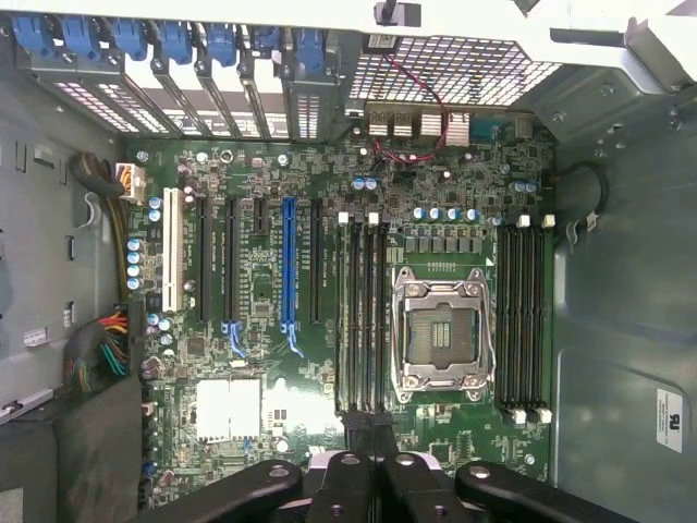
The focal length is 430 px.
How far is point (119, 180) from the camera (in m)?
0.28
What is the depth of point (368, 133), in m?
0.31
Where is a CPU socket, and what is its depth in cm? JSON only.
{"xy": [441, 343], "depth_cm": 32.8}
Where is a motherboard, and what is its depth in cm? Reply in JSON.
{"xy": [316, 282], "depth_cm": 32.1}
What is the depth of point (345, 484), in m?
0.09
